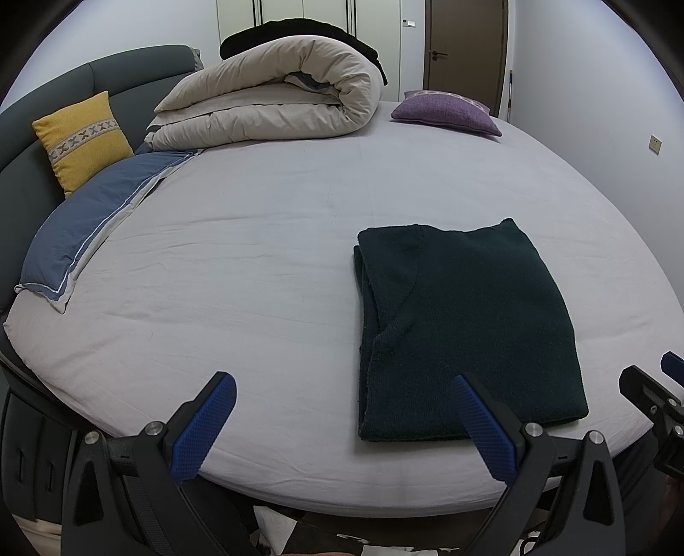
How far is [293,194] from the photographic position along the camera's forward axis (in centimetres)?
44.4

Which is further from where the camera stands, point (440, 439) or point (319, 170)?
point (319, 170)

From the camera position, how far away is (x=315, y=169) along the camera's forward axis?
1.681 feet

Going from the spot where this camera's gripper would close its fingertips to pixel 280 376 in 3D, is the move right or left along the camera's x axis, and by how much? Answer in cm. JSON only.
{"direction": "left", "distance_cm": 5.9}

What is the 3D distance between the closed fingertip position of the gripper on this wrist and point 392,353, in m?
0.110

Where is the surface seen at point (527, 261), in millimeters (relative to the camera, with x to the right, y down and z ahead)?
(260, -45, 299)

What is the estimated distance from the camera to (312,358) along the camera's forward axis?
24.6cm

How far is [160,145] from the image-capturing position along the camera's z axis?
0.668 m

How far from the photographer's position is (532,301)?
256 millimetres

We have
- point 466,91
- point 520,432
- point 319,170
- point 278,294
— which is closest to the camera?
point 520,432

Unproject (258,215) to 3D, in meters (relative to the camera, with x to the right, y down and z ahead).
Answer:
(-0.139, -0.130, 0.405)

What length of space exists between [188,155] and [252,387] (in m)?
0.862

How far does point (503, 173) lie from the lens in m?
0.516

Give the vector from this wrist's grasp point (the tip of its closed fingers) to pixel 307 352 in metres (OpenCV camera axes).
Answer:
(-0.034, 0.022, 0.120)

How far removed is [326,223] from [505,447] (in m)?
0.362

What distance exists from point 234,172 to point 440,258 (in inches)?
20.36

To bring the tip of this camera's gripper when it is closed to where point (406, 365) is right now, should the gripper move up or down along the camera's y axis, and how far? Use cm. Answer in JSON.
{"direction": "down", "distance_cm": 2.8}

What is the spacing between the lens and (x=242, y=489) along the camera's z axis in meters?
0.173

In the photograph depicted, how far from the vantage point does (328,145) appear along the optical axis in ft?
2.012

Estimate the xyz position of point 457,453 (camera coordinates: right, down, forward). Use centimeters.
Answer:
(10.0, 13.9, 18.0)

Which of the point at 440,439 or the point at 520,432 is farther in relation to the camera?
the point at 440,439

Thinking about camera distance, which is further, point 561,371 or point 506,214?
point 506,214

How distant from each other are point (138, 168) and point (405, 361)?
912mm

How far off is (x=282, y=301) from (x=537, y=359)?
28.9 cm

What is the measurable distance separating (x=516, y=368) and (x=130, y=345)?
449mm

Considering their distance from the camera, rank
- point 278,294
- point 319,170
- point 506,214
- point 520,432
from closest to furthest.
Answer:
point 520,432 < point 278,294 < point 506,214 < point 319,170

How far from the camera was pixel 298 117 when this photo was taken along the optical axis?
61.7 centimetres
